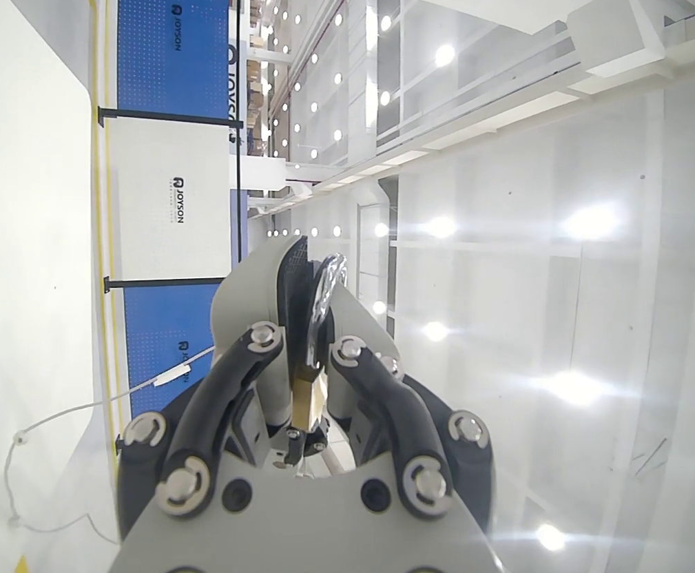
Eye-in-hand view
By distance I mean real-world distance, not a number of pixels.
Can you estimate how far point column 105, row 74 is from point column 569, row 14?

Just about 475 cm.

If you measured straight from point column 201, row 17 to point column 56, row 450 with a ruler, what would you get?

About 361 cm apart.

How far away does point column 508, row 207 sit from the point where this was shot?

Its depth is about 561 cm.

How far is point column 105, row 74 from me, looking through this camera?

About 244 cm from the camera.

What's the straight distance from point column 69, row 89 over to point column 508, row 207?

I'd say 613 cm.

